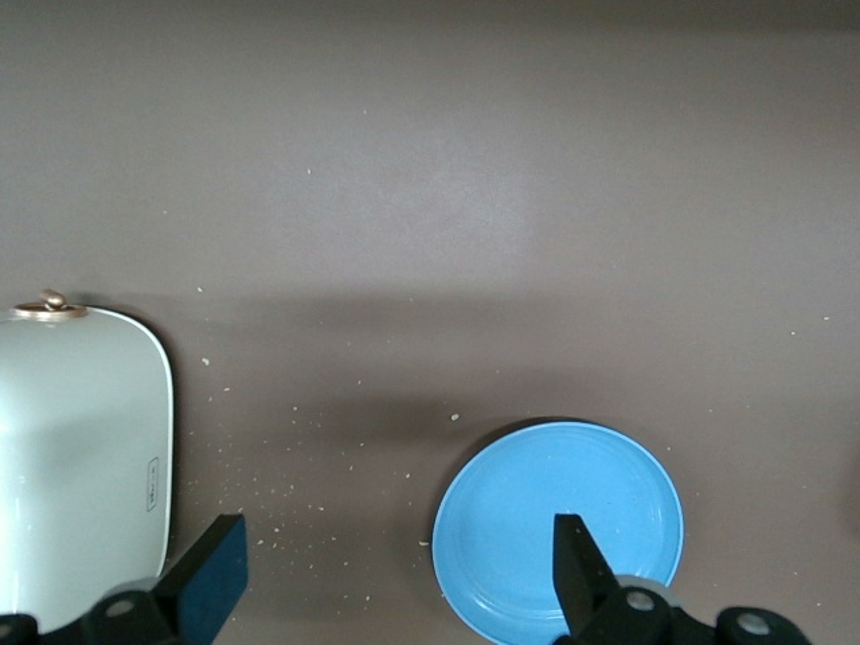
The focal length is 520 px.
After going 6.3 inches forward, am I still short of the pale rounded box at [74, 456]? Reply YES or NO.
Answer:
NO.
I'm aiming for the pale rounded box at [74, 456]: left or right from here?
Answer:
Left.
